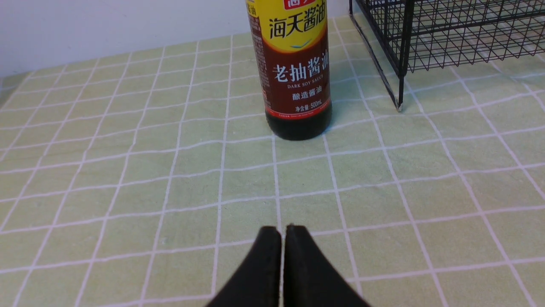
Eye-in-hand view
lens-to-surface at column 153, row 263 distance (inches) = 11.0
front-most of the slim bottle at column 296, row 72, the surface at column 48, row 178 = slim bottle at column 296, row 72
